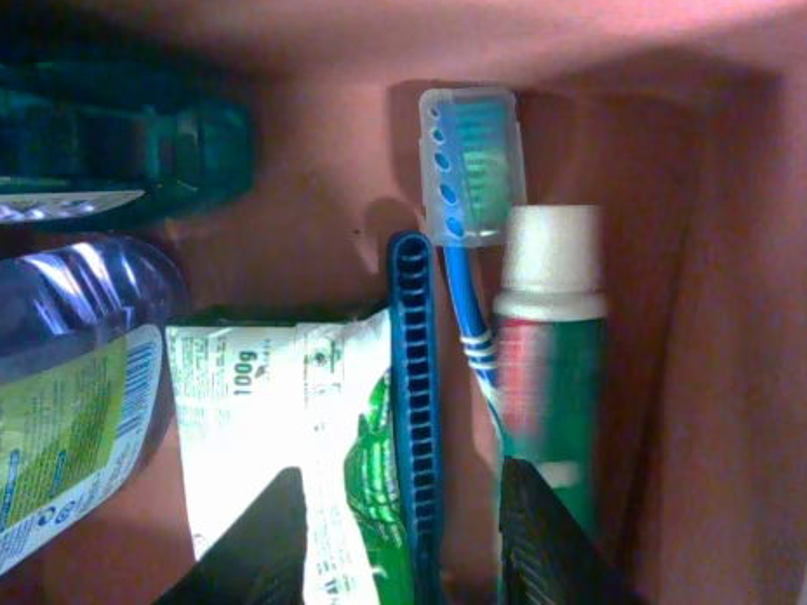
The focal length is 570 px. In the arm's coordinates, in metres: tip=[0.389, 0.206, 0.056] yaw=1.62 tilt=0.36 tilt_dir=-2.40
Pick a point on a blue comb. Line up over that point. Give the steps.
Blue comb: at (414, 381)
Going straight down, the gripper lands at: (428, 397)
Gap right in the image: about -0.004 m
Gap up in the image: about 0.004 m
Image right, in the arm's axes = (cos(yaw), sin(yaw)) = (cos(1.62), sin(1.62)) = (-0.049, 0.999)
Image up, in the arm's axes = (-sin(yaw), cos(yaw)) = (-0.999, -0.049)
Move = gap right * image right + gap up * image up = -0.004 * (-0.049, 0.999) + 0.004 * (-0.999, -0.049) = (-0.004, -0.004) m
Target = tip + move = (0.389, 0.206) + (-0.004, -0.004) = (0.385, 0.202) m
Distance to move = sqrt((-0.004)^2 + (-0.004)^2) = 0.006 m
Lined up before the move (within 0.02 m)? 0.006 < 0.02, so yes
